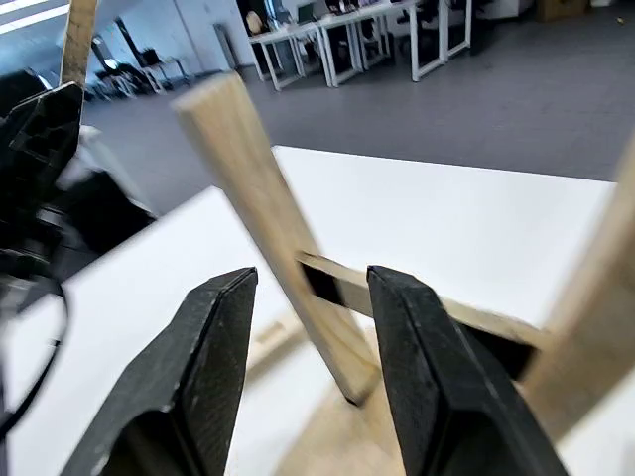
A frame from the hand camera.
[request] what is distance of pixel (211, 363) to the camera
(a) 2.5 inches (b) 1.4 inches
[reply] a
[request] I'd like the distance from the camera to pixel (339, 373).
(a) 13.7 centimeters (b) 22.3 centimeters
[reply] b
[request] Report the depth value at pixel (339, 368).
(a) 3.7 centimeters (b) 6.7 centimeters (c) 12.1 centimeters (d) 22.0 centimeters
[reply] d
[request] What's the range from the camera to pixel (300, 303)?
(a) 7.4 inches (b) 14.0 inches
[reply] a
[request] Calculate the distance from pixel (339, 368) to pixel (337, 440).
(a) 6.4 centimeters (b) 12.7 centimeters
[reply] a
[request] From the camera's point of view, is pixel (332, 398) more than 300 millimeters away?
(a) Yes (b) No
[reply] b
